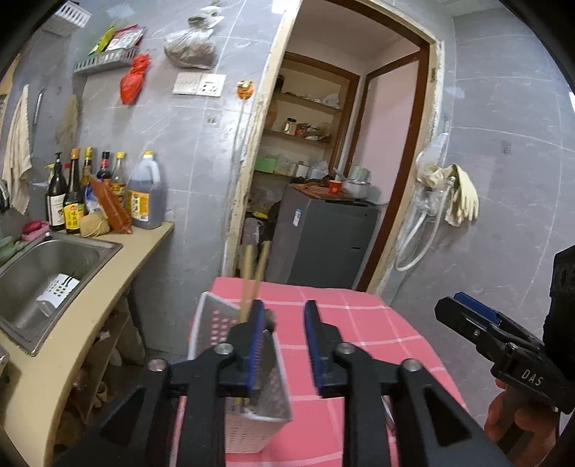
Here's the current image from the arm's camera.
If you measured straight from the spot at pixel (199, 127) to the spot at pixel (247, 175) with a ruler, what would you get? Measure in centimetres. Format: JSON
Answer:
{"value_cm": 23.9}
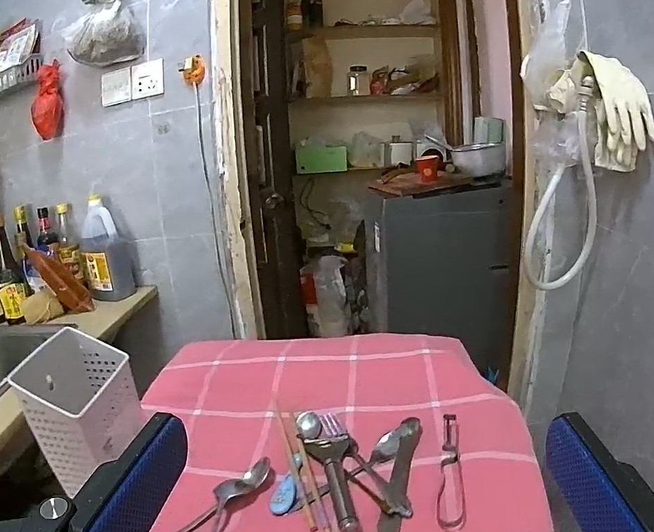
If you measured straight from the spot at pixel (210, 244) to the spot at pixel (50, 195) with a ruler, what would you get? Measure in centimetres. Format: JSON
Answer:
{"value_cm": 49.7}
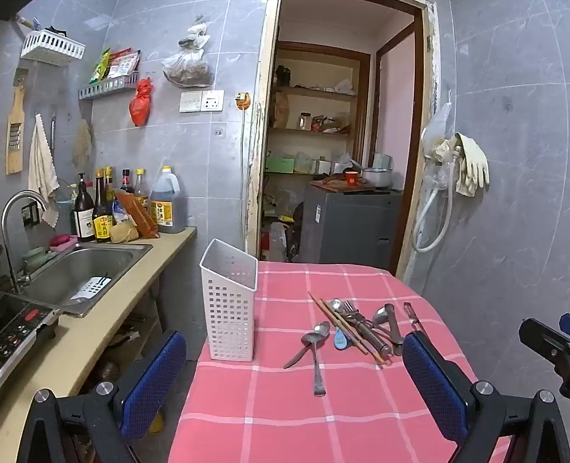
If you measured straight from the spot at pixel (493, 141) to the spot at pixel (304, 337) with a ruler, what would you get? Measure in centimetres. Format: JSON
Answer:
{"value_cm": 93.0}
